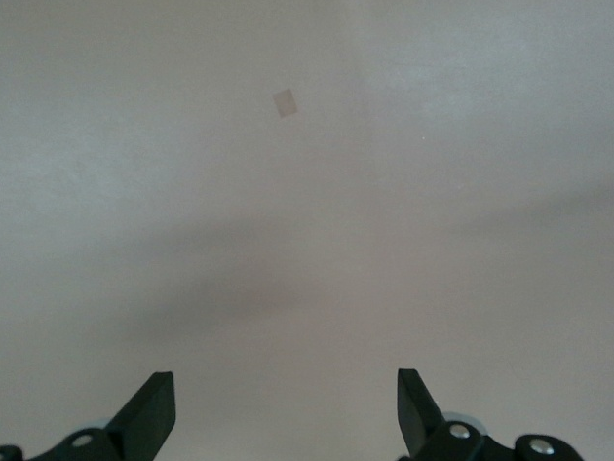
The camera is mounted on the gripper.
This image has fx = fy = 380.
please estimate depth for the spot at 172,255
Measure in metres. 0.517 metres
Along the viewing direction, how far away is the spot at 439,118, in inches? 18.2 inches
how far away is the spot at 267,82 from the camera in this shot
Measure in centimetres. 46.1 centimetres
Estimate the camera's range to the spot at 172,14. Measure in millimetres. 448 millimetres
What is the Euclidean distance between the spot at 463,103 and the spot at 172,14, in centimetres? 36.4 centimetres
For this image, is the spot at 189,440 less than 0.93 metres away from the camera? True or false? true
